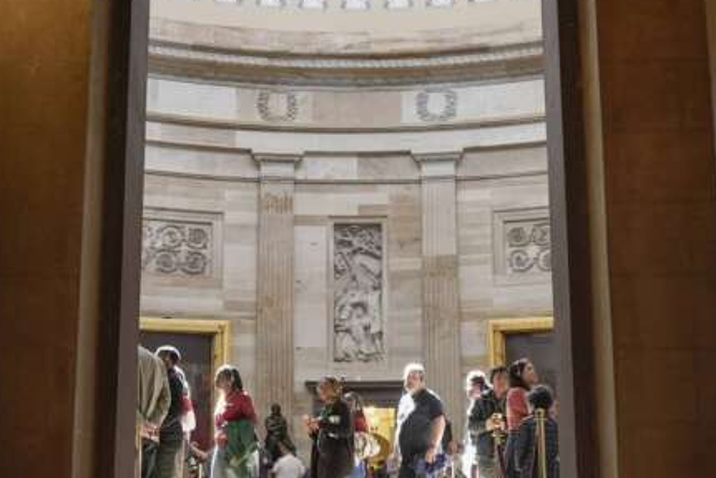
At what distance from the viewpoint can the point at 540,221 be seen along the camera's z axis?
62.6ft

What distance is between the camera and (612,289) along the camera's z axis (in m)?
5.29

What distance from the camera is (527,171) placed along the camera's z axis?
19.3 meters

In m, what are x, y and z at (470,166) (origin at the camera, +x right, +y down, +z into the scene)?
(2.00, -1.27, 19.66)

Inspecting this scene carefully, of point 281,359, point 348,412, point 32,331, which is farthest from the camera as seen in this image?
point 281,359

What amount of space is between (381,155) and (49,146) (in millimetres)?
14882

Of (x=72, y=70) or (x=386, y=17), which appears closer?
(x=72, y=70)

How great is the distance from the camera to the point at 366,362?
61.3 feet

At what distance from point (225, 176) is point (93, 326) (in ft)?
47.0

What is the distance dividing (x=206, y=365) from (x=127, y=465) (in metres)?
13.5

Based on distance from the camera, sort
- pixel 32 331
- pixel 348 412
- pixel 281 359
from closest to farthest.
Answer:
pixel 32 331 < pixel 348 412 < pixel 281 359

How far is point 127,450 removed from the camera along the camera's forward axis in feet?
17.9

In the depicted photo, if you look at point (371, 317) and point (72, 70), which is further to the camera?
point (371, 317)

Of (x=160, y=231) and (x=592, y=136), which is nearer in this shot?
(x=592, y=136)

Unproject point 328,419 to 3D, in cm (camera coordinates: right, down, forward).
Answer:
(-27, 162, 977)

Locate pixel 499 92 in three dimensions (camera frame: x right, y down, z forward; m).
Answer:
(2.50, -2.60, 19.76)

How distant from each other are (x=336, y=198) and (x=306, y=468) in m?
5.10

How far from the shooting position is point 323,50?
788 inches

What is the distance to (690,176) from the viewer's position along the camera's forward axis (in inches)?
213

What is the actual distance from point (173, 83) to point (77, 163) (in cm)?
1470

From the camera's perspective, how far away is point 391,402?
18575 mm

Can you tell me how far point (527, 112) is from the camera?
1946 centimetres

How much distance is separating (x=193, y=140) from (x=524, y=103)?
19.2 ft
